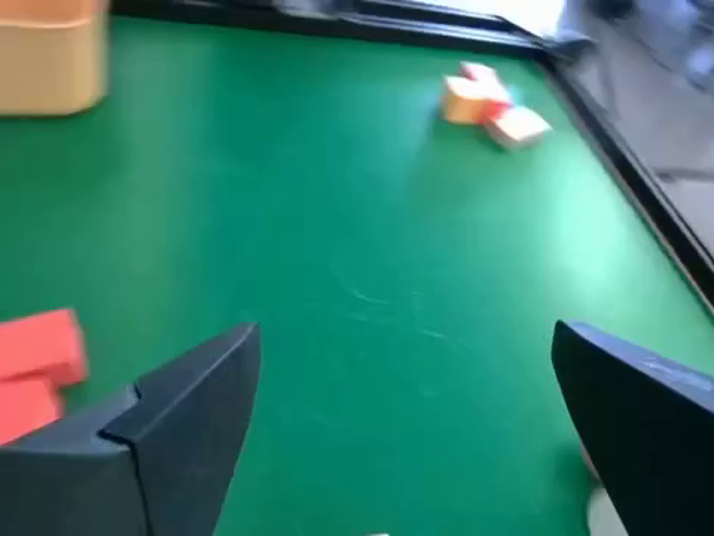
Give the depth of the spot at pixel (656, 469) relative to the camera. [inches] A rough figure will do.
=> The camera is 3 in from the spot at pixel (656, 469).
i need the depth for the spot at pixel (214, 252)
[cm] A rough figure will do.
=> 33 cm or so.
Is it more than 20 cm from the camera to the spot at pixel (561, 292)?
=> yes
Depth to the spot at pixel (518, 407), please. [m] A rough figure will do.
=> Approximately 0.31 m.
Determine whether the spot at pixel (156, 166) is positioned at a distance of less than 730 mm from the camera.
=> yes
